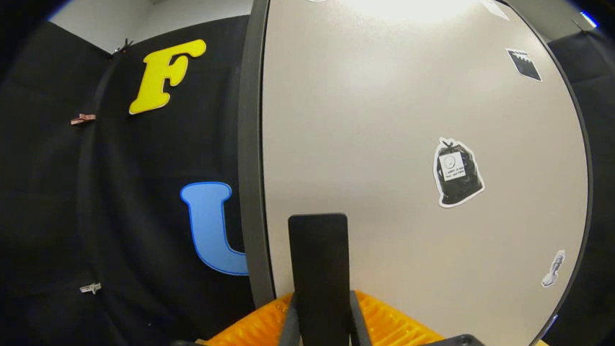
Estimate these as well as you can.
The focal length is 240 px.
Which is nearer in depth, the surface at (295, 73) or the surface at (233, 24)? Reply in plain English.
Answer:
It's the surface at (295, 73).
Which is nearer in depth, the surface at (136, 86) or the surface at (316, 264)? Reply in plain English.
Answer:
It's the surface at (316, 264).
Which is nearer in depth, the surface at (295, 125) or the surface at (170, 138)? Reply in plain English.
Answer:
It's the surface at (295, 125).
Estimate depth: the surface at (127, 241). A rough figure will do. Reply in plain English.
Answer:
I'd say 21 inches.
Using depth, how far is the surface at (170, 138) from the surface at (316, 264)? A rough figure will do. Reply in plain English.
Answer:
Around 25 inches, point to point.
